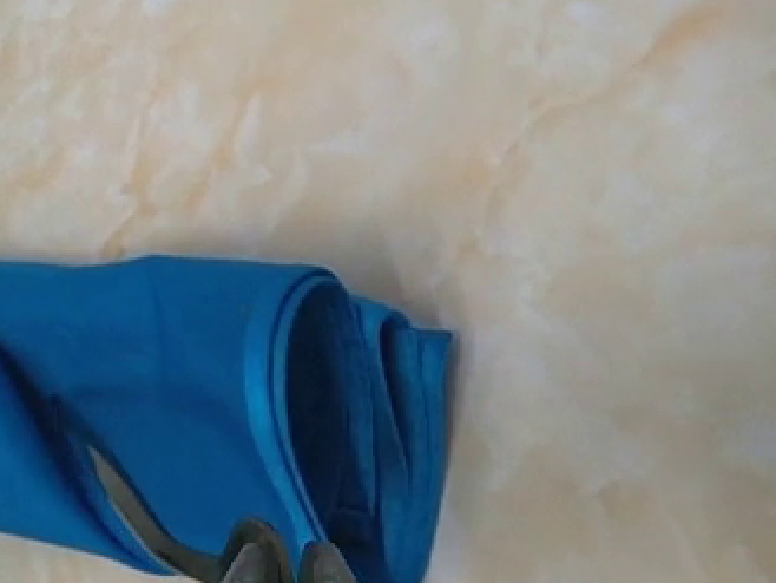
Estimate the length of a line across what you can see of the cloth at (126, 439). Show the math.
Actual size ≈ 8.5 cm
Endpoints: (105, 555), (161, 258)
Apparent size = sqrt((161 - 105)^2 + (555 - 258)^2) = 302 px
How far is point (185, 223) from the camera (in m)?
0.303
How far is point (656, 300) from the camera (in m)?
0.208
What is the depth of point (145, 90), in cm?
31.8
